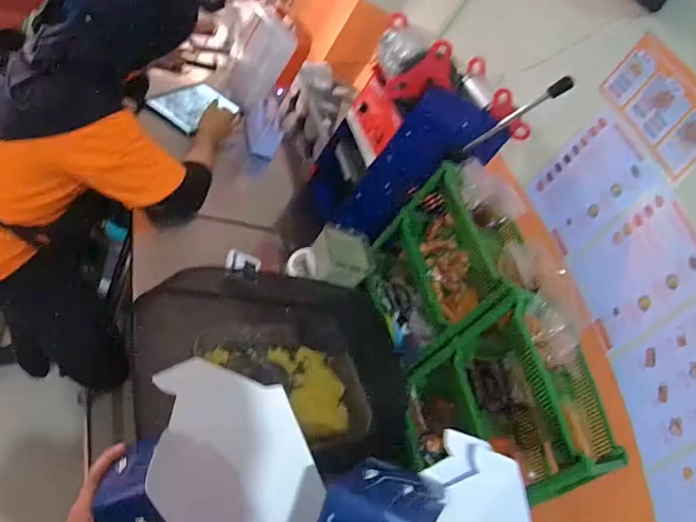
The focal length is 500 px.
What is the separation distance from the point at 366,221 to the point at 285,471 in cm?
63.1

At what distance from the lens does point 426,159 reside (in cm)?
100.3

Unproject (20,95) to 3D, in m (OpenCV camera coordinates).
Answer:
(-0.557, -0.332, 0.718)

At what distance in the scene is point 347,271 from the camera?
958 mm

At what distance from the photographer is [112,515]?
336 millimetres

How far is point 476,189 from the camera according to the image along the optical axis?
3.007ft

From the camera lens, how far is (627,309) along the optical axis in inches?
33.85

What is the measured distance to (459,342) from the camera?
2.667 ft

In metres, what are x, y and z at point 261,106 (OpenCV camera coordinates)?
(-0.205, -0.407, 1.240)

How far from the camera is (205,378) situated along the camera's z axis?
450 mm

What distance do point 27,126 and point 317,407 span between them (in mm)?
705

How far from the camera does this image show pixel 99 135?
0.77 metres

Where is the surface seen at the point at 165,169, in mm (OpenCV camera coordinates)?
(-319, -172, 842)

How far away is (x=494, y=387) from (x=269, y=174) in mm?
758

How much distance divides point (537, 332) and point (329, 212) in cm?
55.2

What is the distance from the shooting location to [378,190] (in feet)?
3.36
